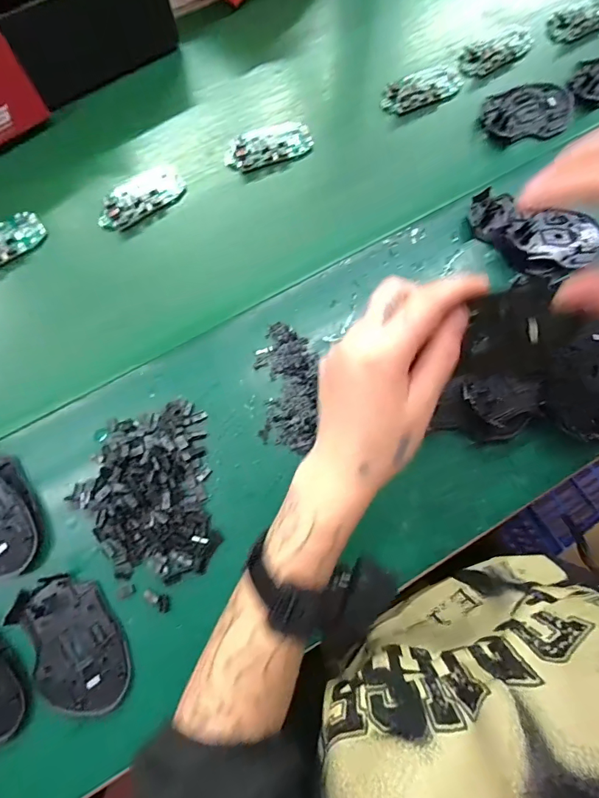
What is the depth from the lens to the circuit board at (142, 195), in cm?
45.1
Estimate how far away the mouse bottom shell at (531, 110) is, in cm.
48.7
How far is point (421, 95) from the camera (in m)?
0.482
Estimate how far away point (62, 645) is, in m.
0.338
